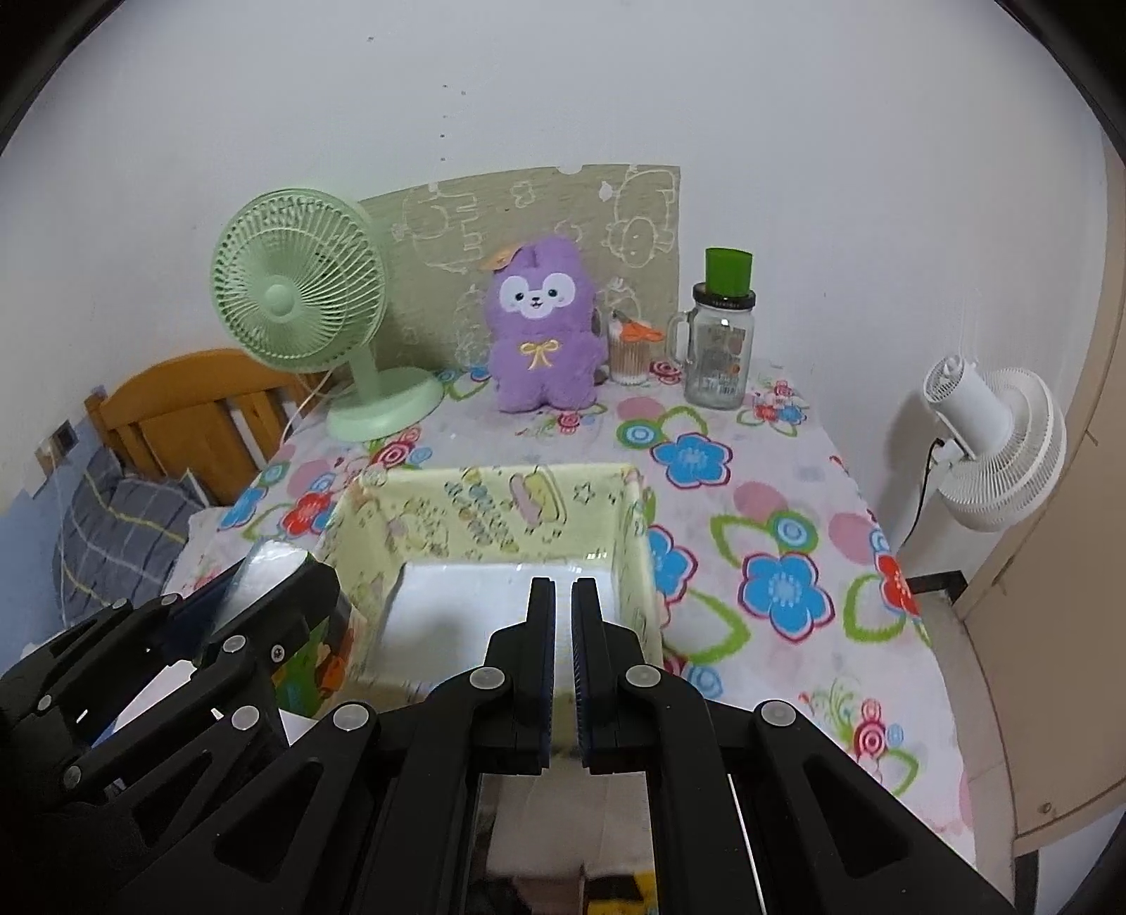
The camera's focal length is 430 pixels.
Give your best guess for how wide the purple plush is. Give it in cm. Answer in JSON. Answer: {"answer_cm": 12.2}
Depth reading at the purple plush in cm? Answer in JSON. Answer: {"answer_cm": 47.6}
